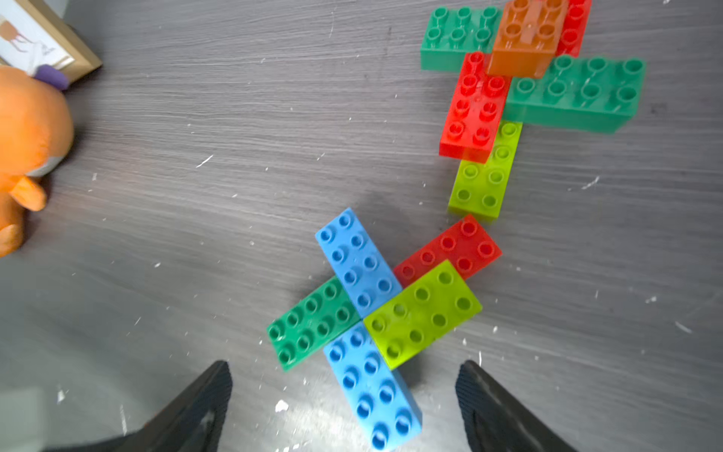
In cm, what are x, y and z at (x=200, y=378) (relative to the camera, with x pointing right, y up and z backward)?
(-4.6, -4.4, -8.0)

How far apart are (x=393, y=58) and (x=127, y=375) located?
1.296 ft

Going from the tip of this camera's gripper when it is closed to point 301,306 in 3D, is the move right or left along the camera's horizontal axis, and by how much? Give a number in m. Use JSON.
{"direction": "left", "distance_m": 0.033}

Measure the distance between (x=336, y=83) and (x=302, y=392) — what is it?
26.0cm

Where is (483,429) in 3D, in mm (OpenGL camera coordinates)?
(41, -57, -77)

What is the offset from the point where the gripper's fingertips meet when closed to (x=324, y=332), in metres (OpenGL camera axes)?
(-0.016, -0.013, -0.071)

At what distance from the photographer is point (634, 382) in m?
0.144

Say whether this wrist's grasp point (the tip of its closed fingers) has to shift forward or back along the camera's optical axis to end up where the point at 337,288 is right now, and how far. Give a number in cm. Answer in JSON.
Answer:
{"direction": "forward", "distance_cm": 7.5}

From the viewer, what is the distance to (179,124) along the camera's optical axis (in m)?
0.310

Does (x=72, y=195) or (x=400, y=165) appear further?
(x=72, y=195)

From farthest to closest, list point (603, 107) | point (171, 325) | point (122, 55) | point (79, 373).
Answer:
1. point (122, 55)
2. point (79, 373)
3. point (171, 325)
4. point (603, 107)

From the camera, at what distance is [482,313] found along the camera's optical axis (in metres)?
0.174

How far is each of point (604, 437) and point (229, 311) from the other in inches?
10.87

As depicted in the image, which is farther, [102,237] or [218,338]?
[102,237]

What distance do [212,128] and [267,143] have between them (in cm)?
8.3

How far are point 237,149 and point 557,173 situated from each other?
285 millimetres

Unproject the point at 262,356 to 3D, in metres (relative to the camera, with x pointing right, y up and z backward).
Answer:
(-0.074, -0.103, -0.218)

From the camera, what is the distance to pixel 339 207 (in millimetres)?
222

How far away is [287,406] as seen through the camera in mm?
203

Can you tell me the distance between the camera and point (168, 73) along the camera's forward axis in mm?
338

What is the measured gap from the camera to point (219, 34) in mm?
320

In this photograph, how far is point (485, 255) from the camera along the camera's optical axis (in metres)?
0.159

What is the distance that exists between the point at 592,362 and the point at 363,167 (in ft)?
0.644

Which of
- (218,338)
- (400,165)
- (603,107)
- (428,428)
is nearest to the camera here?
(603,107)

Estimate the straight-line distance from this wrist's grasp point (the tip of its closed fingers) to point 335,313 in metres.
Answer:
0.073

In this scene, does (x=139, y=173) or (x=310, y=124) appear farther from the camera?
(x=139, y=173)

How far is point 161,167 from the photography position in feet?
1.000
